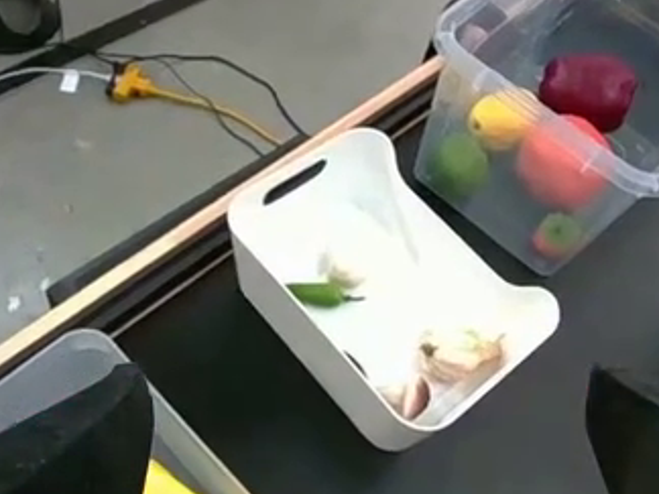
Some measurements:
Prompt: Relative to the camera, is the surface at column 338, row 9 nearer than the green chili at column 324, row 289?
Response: No.

